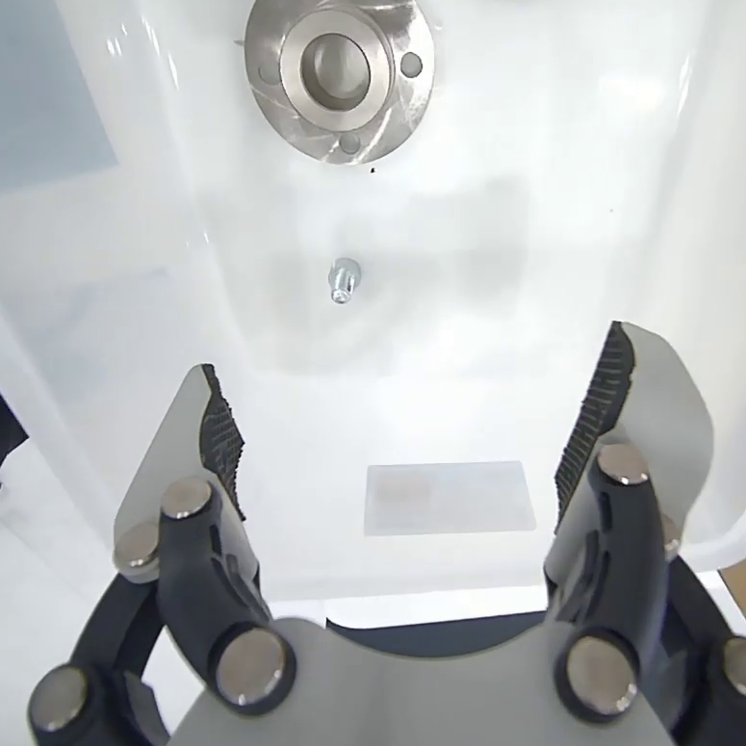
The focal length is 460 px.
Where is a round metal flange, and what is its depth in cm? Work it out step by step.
Position in the image: (276, 48)
Edges: (244, 58), (433, 58)
Span in the image = 433 − 244 = 189 px
Actual span ≈ 5.5 cm
Depth = focal length × actual span / span in the image = 460 × 5.5 / 189 = 13.4 cm
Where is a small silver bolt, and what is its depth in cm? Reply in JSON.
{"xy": [344, 281], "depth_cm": 17.4}
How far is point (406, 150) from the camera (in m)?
0.159
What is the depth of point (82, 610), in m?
1.706
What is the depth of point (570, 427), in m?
0.252
